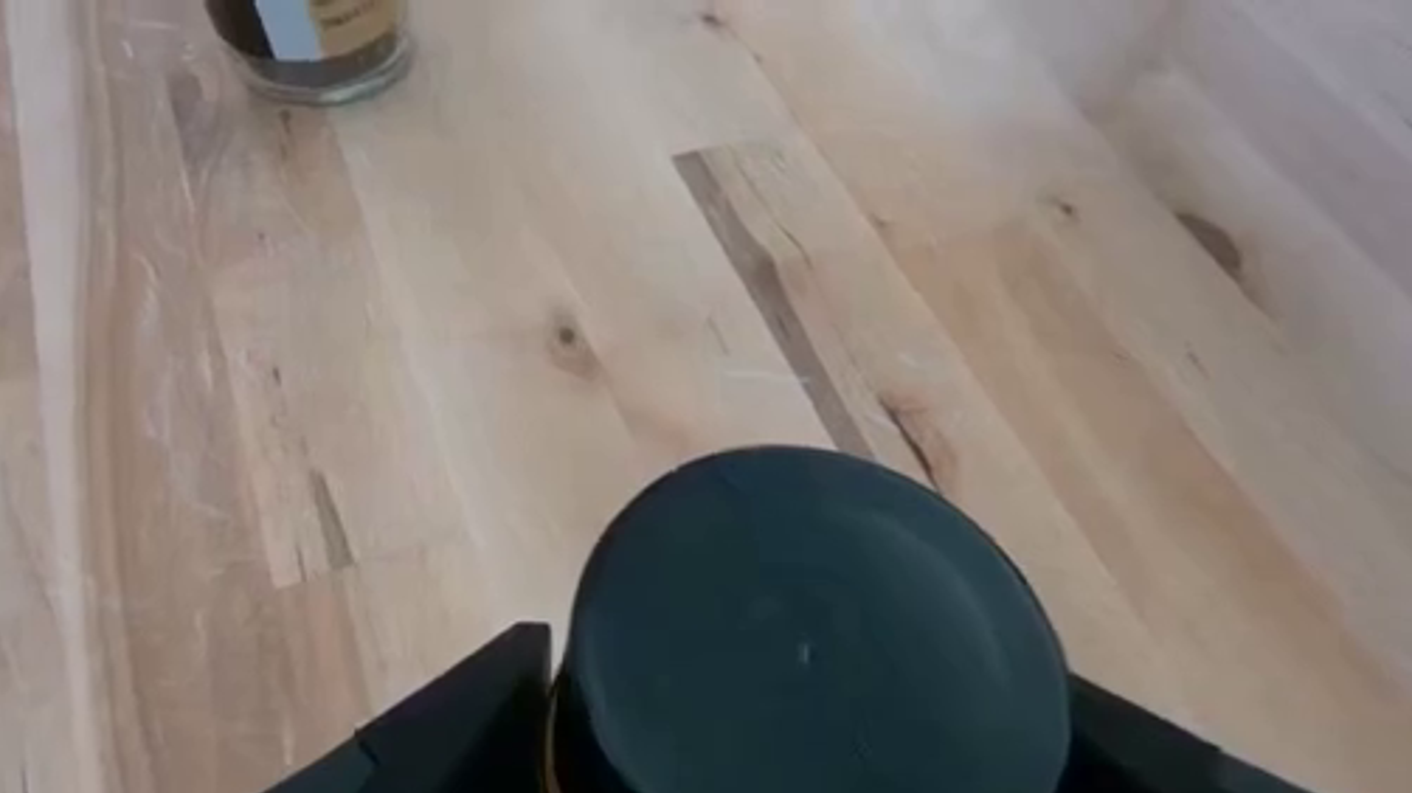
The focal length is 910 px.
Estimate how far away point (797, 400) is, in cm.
23.1
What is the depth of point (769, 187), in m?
0.268
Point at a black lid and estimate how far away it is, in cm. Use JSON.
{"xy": [817, 659], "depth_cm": 7.5}
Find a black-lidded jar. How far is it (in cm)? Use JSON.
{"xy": [322, 52], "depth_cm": 26.3}
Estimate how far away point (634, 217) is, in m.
0.260
